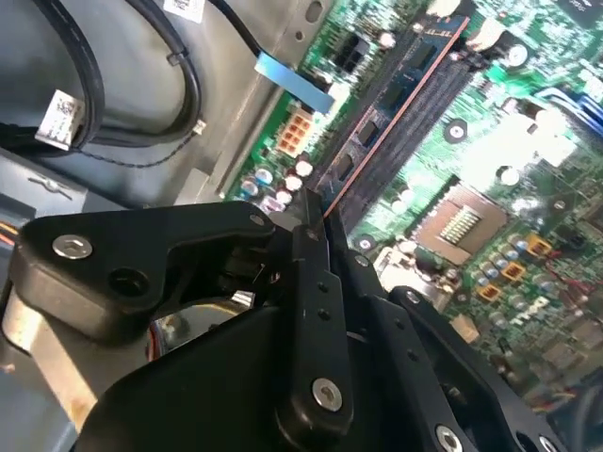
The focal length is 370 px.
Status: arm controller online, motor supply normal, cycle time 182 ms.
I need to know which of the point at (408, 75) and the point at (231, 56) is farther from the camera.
the point at (231, 56)
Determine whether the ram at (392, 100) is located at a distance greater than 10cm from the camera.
yes
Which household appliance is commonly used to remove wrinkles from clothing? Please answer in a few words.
A clothes iron
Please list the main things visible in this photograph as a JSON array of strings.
["black robotic gripper", "green circuit board", "memory module", "black cables", "blue strip", "white labels", "metal screws"]
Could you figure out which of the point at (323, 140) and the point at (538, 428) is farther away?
the point at (323, 140)
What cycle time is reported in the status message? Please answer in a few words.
182 ms
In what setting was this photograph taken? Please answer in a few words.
Inside an open computer chassis
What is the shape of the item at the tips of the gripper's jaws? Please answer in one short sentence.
It is a long, thin, rectangular strip.
